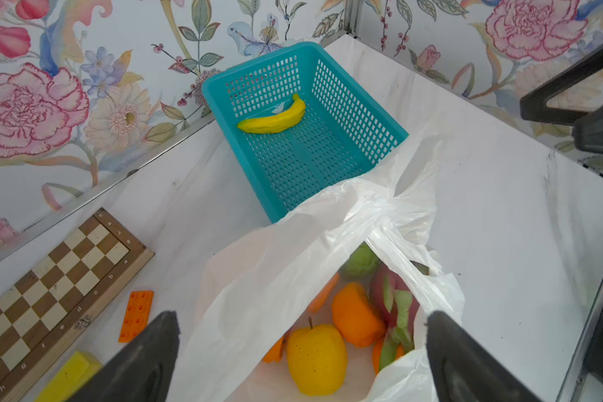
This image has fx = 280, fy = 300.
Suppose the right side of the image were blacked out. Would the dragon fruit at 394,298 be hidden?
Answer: yes
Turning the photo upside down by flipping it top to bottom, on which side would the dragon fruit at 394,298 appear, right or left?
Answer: right
